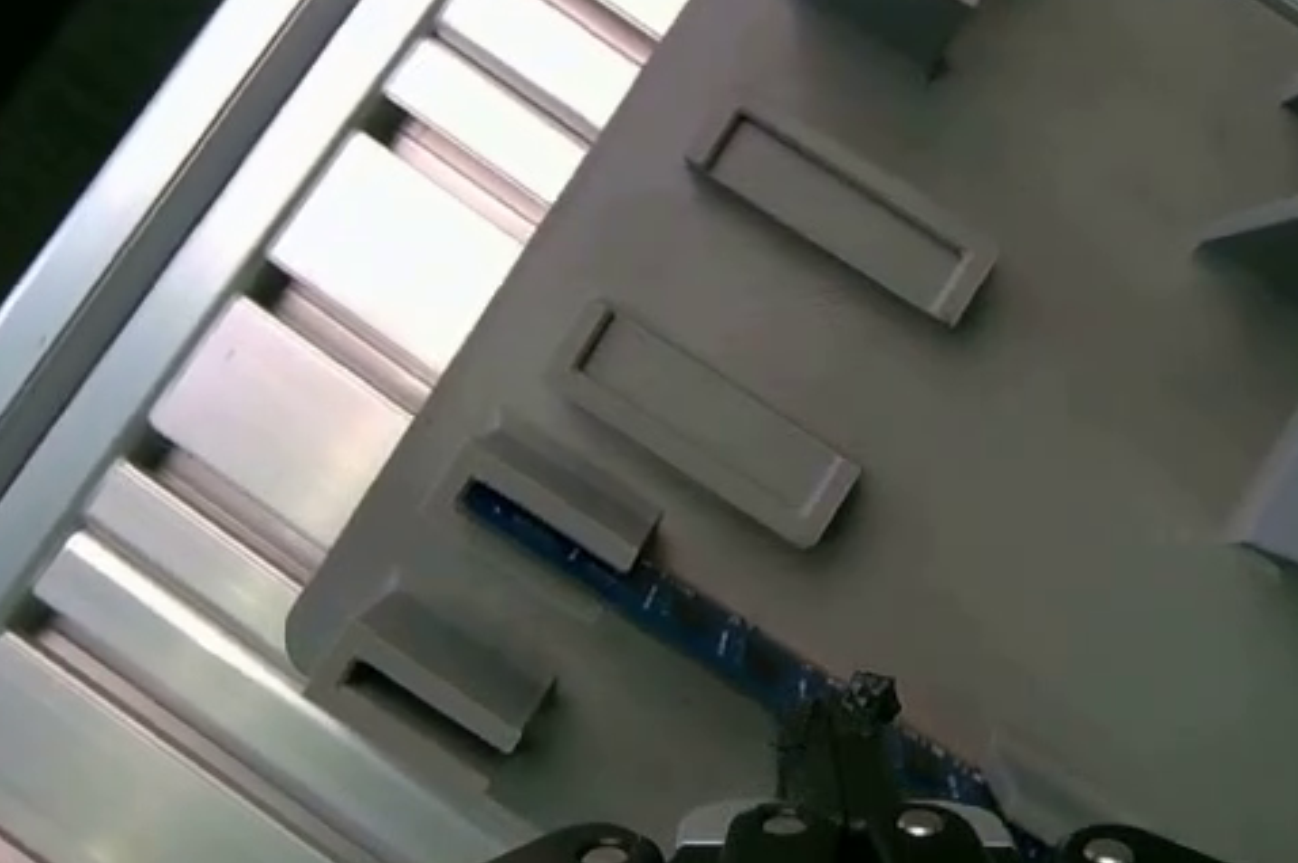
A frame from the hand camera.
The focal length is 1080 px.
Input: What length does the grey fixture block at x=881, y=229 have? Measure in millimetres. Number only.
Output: 55
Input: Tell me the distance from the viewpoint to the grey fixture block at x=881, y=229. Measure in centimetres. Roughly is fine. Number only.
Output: 20
